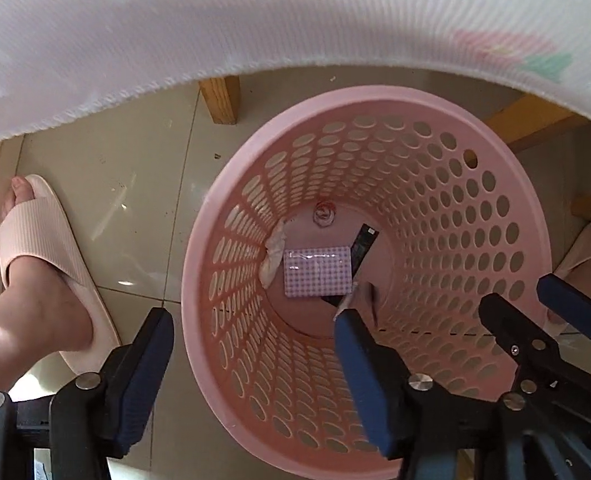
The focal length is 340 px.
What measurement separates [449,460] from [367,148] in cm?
23.2

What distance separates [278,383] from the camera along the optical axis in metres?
0.252

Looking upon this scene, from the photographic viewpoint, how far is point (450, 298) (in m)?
0.299

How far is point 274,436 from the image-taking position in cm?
18.1

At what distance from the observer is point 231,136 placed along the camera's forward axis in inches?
15.22

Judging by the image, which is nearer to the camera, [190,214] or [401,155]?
[401,155]

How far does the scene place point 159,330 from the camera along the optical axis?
4.00 inches

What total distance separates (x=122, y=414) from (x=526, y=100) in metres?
0.403

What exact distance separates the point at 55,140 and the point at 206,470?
19.75 inches

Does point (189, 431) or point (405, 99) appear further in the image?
point (189, 431)

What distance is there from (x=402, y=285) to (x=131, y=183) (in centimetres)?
34.7

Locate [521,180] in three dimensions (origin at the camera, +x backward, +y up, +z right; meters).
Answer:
(-0.192, 0.038, 0.155)

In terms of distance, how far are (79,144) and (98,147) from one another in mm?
30

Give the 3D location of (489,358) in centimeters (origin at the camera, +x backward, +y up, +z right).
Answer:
(-22.2, -9.1, 15.2)

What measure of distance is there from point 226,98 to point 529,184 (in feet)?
0.939

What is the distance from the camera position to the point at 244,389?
198 mm

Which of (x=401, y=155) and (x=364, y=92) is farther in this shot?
(x=401, y=155)

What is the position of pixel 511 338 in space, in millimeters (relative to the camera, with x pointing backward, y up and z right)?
(-132, -46, 102)

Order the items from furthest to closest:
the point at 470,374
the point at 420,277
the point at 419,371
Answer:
1. the point at 420,277
2. the point at 419,371
3. the point at 470,374

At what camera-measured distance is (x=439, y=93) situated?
0.424 meters

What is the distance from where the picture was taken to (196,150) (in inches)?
15.05

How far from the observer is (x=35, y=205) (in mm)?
319

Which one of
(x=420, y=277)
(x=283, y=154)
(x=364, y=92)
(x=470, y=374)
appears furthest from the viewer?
(x=420, y=277)
